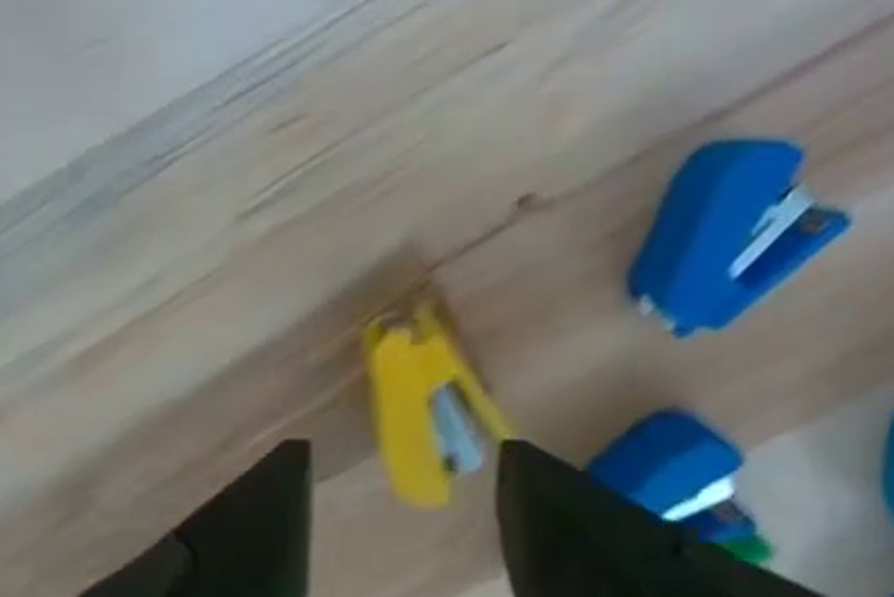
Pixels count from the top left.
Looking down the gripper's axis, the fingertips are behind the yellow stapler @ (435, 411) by 4 cm.
